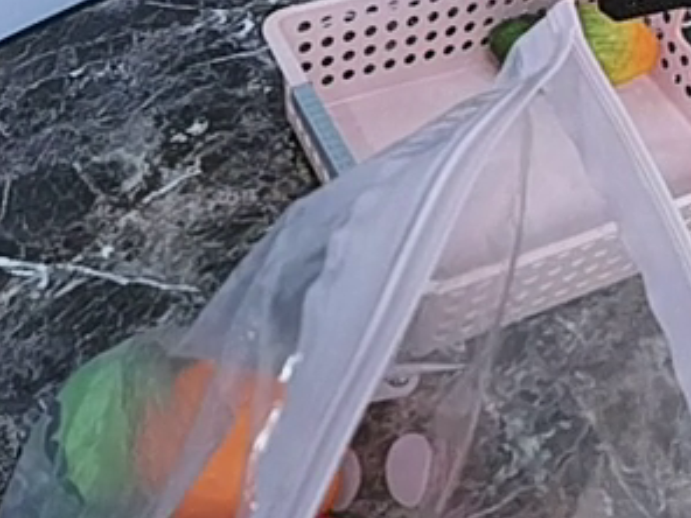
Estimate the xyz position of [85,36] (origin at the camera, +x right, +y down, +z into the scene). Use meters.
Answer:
(-0.193, -0.170, 0.566)

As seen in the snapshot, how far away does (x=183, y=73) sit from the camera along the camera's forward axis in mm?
543

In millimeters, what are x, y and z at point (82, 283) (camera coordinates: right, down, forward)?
(-150, 14, 442)

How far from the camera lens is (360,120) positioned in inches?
20.31

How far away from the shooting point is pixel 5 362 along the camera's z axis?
0.410m

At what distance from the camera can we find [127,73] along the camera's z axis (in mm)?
541

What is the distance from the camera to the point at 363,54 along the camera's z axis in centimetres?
50.4

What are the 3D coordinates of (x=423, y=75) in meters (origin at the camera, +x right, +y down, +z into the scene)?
(0.055, -0.125, 0.539)

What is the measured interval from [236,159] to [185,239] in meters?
0.068

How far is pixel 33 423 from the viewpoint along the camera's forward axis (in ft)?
1.285

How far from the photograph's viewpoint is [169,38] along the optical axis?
0.564 metres

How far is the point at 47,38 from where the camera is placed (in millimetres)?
565

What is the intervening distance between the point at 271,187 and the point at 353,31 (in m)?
0.110

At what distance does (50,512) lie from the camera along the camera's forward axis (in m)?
0.358
